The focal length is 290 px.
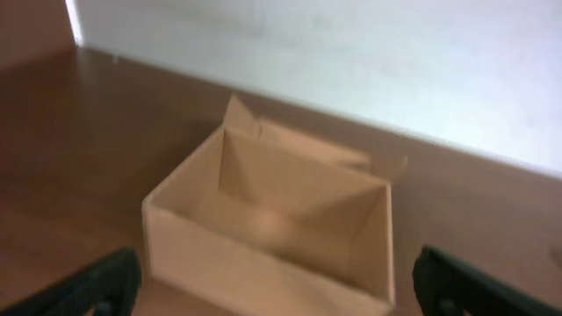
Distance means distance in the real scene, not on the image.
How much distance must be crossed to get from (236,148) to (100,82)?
0.38 meters

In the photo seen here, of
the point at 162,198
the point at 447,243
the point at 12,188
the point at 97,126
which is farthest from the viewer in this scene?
the point at 97,126

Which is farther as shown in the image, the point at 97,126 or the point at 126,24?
the point at 126,24

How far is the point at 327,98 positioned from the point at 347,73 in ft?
0.22

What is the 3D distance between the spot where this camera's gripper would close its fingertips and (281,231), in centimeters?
25.4

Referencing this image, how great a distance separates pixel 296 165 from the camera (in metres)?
0.32

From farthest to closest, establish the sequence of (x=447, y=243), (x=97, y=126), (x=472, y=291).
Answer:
(x=97, y=126) > (x=447, y=243) > (x=472, y=291)

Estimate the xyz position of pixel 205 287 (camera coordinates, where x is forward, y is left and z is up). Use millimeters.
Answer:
(253, 69, -115)

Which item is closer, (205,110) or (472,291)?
(472,291)

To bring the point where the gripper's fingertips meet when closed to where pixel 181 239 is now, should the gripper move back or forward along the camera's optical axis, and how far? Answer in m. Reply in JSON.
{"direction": "forward", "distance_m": 0.127}

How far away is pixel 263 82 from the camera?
620mm

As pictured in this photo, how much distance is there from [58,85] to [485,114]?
2.635ft

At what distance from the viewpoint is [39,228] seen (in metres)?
0.28

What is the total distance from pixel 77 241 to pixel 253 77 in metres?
0.45

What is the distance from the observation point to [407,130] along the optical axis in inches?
24.28

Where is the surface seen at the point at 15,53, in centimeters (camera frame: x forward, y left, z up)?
(52.1, 49.2, 19.5)

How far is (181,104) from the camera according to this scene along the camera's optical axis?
534mm

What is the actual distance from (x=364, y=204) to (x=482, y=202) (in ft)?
0.96

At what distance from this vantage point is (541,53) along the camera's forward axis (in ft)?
1.59

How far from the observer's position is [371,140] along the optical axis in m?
0.57

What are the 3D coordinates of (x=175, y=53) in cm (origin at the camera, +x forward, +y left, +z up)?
(62.1, 23.4, 23.0)

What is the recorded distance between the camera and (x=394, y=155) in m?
0.54

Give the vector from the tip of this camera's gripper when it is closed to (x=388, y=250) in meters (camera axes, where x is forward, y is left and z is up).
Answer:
(0.143, -0.090, -0.043)

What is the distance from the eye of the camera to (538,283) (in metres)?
0.36

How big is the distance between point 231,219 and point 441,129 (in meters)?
0.49

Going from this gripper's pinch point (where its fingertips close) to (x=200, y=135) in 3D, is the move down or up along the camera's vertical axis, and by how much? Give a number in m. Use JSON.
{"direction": "up", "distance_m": 0.072}

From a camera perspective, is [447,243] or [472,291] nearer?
[472,291]
